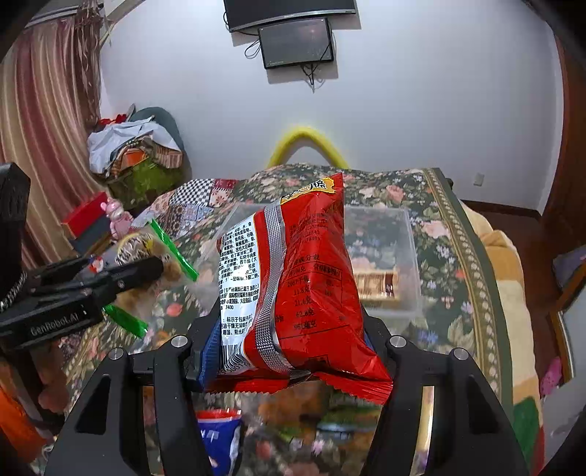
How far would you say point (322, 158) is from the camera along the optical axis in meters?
1.381

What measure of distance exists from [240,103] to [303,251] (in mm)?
1494

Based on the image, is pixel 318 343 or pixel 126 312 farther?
pixel 126 312

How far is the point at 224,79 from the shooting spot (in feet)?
3.731

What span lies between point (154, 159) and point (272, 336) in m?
1.625

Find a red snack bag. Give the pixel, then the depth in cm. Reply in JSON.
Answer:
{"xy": [304, 278], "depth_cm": 7.6}

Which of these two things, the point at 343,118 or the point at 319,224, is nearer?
the point at 319,224

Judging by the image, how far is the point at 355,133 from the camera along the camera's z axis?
4.016 feet

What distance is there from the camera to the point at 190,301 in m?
0.319

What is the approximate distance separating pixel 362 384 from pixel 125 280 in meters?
0.144

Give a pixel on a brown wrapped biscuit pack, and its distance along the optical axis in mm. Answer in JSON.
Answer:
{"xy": [377, 286], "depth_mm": 219}

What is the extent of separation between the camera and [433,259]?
0.974 ft

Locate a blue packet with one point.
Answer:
[216,436]

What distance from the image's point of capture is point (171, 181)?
1.466m

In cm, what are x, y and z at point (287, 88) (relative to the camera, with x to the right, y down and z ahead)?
(0.8, -92.0, 112.8)

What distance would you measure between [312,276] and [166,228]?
99.8 cm

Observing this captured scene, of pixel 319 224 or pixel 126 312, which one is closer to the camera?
pixel 319 224

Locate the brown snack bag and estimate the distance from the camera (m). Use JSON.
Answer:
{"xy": [161, 256], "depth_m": 0.156}

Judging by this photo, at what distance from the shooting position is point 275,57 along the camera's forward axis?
3.099 feet

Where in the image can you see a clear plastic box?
[407, 256]

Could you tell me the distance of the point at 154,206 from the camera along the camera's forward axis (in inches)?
40.41

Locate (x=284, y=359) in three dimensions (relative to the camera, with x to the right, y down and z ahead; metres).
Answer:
(-0.001, 0.042, 0.074)
